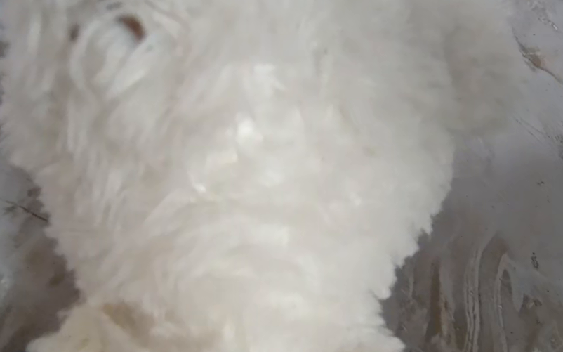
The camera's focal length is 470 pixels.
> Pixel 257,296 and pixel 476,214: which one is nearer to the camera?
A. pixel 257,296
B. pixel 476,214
A
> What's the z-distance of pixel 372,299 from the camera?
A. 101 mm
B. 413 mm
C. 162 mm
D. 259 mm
A
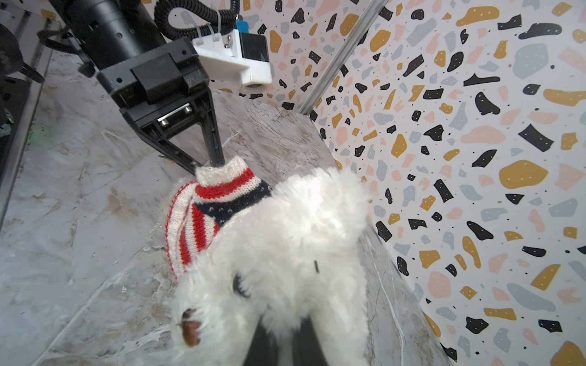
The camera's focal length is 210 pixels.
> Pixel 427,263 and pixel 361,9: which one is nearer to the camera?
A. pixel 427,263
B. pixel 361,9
A
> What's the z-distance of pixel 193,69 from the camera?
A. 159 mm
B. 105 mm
A
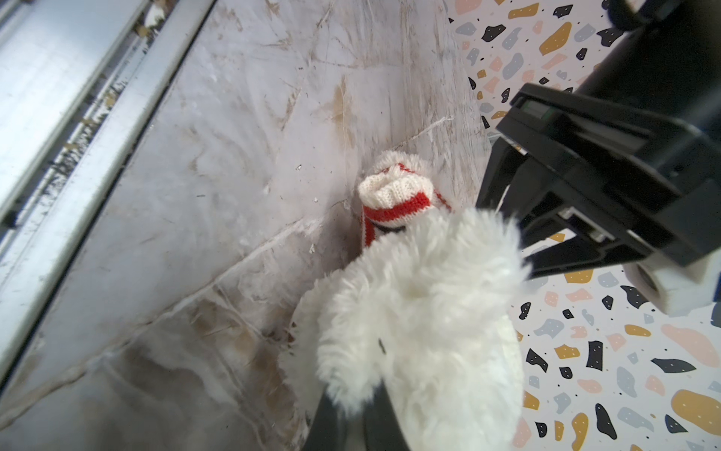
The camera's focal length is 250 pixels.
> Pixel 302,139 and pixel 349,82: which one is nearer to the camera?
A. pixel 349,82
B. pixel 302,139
B
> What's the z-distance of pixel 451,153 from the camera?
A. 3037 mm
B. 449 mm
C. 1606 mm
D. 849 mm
B
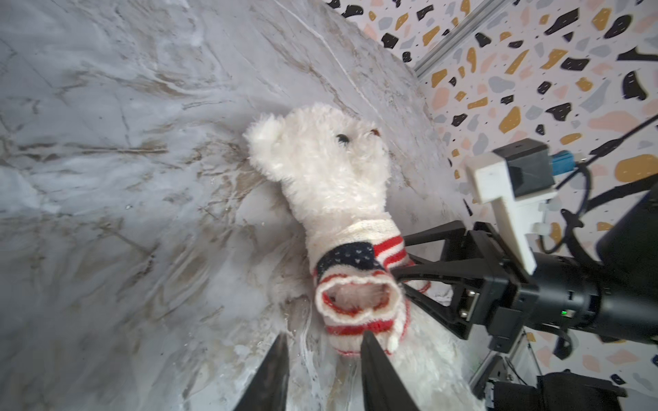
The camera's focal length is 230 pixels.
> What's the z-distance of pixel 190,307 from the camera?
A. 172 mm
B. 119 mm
A
